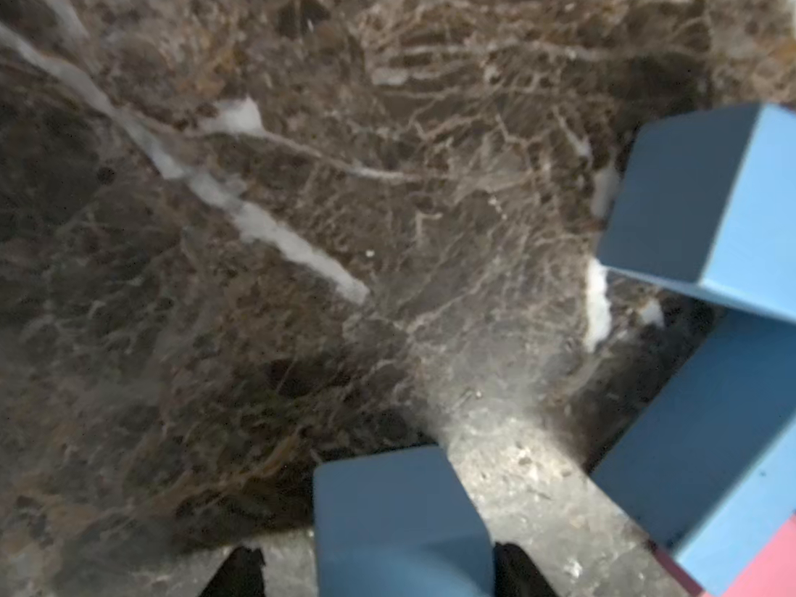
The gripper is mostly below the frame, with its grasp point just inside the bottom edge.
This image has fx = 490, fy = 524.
> What left-right shift would put the TCP in line with the blue cube?
0.5 centimeters right.
